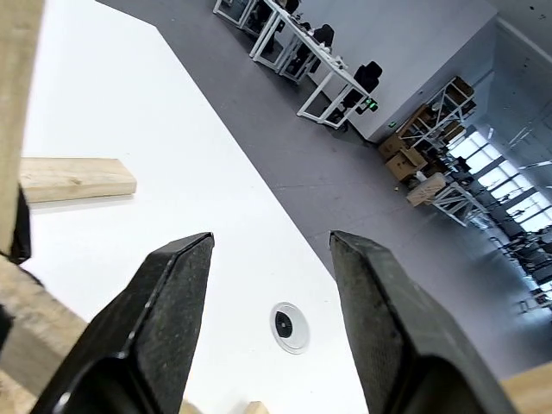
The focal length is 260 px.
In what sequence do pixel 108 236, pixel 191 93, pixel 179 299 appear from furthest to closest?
pixel 191 93 → pixel 108 236 → pixel 179 299

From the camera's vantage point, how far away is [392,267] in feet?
0.219

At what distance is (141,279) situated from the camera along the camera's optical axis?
0.065 m

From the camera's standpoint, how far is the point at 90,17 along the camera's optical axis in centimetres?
45.4

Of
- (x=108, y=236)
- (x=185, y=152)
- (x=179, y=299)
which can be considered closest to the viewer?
(x=179, y=299)

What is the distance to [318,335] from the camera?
0.322 metres

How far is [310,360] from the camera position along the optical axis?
0.959 ft

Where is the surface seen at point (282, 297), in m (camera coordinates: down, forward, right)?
(0.091, 0.323, 0.012)

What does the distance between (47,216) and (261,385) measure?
237 millimetres

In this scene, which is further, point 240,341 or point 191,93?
point 191,93

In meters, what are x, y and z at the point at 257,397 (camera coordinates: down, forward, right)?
(0.154, 0.233, -0.014)

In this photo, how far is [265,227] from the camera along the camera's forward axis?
1.272 ft

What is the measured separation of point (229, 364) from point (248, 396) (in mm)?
31

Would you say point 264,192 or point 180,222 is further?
point 264,192

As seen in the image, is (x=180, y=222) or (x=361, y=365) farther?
(x=180, y=222)

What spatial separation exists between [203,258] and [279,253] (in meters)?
0.285

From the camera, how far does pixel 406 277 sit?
0.211ft

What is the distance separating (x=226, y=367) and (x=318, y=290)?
0.179 meters

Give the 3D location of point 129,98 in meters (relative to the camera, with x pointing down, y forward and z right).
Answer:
(-0.182, 0.381, -0.207)

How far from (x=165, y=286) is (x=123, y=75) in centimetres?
46.8

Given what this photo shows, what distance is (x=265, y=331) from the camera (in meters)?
0.279

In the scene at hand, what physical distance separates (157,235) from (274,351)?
170 mm

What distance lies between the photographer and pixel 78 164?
242 millimetres
